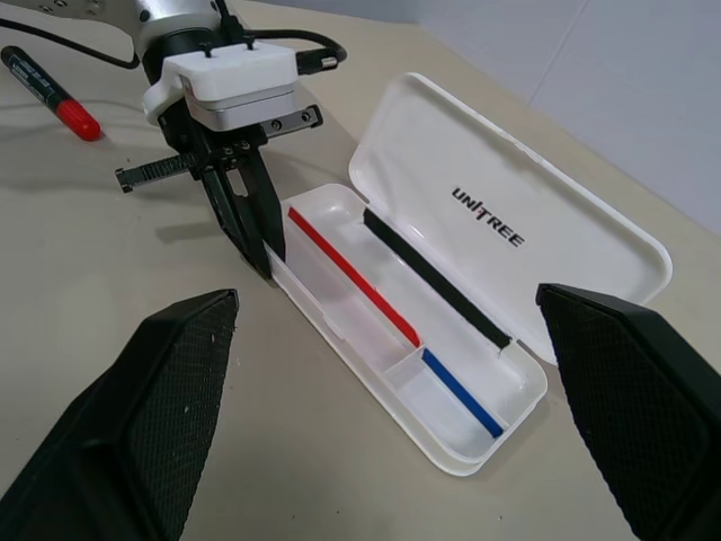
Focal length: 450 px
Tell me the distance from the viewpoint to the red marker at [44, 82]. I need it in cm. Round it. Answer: 32 centimetres
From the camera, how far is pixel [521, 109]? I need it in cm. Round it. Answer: 63 centimetres
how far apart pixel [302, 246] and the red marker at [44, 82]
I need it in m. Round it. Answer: 0.22 metres
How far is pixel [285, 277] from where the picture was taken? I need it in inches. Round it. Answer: 10 inches
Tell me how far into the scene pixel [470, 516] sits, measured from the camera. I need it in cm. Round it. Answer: 20 centimetres
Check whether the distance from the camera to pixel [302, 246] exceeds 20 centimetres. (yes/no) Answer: yes
